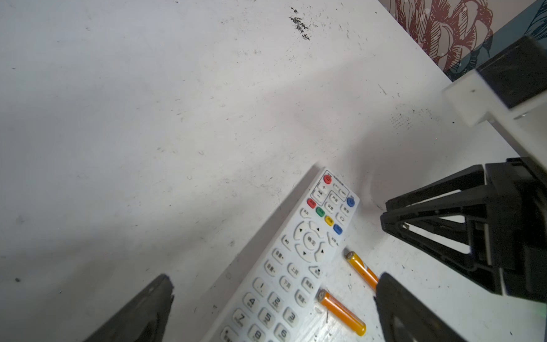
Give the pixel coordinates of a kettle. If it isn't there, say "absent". absent
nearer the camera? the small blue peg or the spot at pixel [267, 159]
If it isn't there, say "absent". absent
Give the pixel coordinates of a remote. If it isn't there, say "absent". [298, 265]
